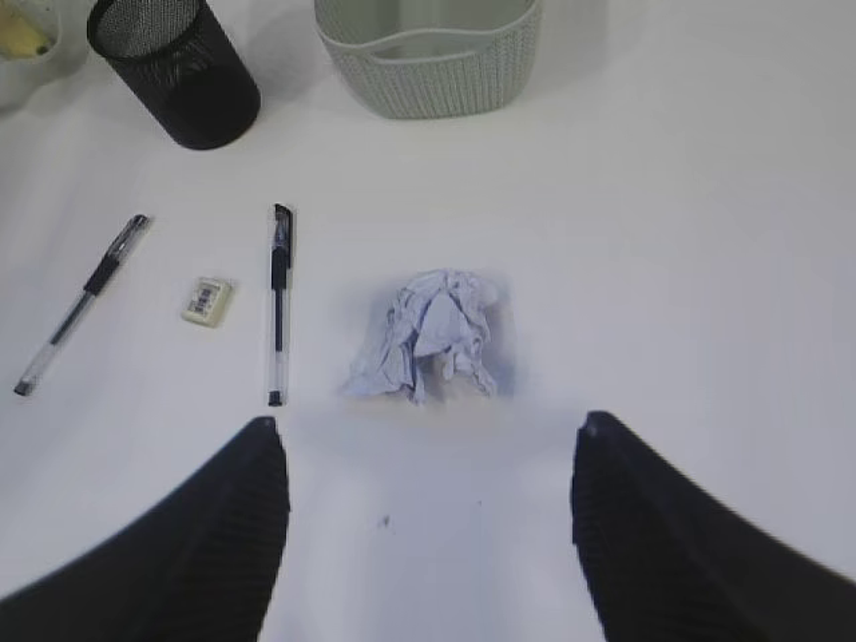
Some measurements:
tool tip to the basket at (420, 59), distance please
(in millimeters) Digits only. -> 345
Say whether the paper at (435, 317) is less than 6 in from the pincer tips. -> no
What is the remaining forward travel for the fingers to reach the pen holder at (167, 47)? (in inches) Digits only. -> 14.1
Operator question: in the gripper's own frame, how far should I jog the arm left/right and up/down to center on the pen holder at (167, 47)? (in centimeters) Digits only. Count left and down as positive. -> [15.8, -4.3]
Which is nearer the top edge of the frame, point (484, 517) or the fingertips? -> the fingertips
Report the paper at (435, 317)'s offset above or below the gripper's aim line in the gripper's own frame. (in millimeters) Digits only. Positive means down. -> 99
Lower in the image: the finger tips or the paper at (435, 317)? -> the finger tips
